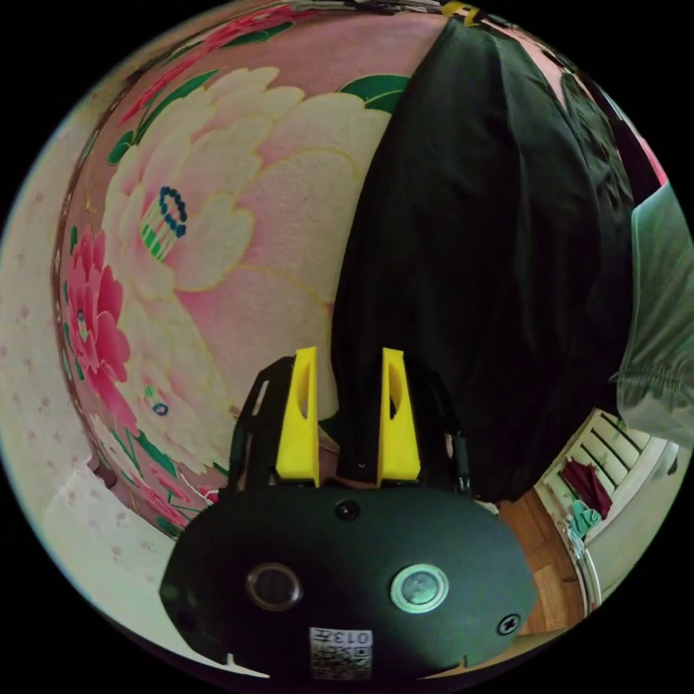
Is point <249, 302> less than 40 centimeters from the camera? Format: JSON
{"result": true}

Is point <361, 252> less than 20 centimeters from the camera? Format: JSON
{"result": true}

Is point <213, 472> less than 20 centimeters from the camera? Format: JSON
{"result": false}

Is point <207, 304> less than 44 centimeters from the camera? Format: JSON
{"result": true}

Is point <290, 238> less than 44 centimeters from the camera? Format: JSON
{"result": true}

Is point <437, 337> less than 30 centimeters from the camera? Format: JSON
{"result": true}

